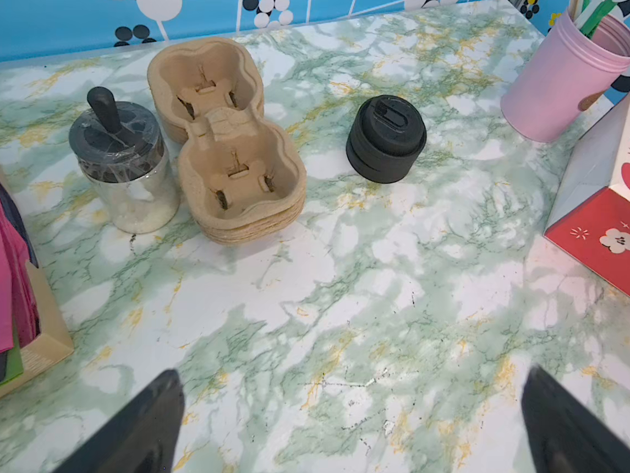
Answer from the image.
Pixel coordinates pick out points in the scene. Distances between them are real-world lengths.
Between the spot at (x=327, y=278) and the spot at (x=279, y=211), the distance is 0.10 meters.
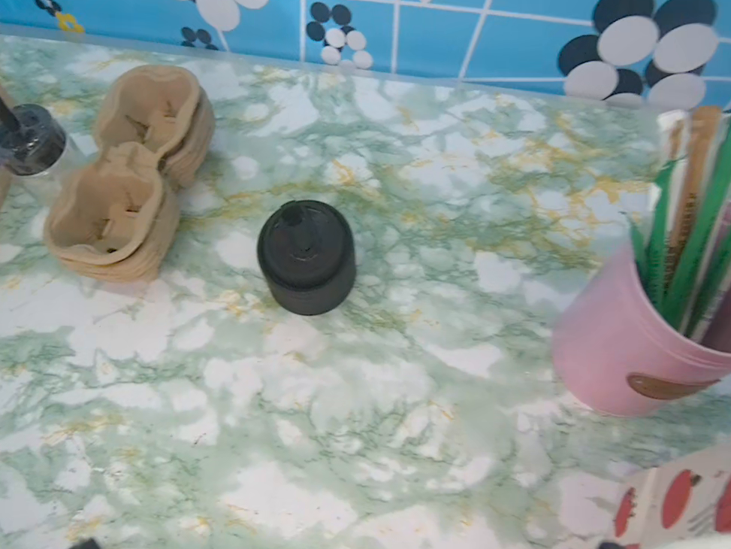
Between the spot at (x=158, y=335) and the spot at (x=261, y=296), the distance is 0.11 meters.
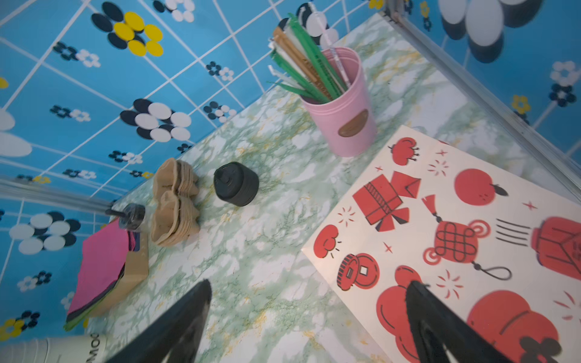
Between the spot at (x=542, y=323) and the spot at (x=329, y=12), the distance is 0.64 meters.
